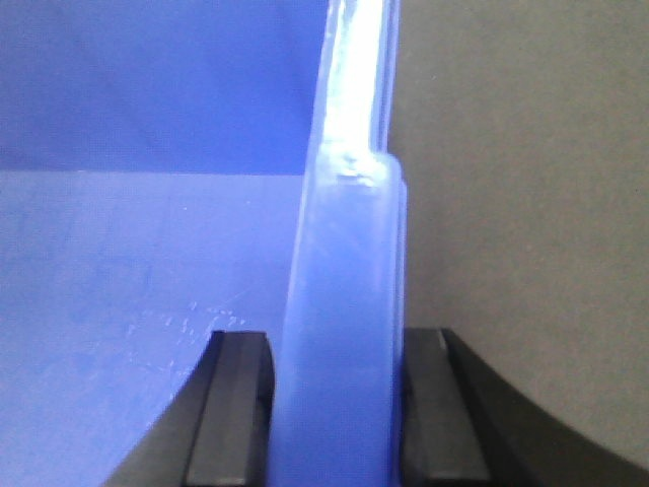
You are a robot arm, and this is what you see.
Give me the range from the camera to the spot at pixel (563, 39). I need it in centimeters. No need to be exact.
approx. 61 cm
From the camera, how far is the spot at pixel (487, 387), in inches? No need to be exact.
approx. 3 in
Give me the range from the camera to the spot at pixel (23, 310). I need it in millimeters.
approx. 299 mm
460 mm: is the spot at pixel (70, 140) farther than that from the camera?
no
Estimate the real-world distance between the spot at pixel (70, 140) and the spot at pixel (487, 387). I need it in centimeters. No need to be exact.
approx. 29 cm
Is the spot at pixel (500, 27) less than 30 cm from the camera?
no
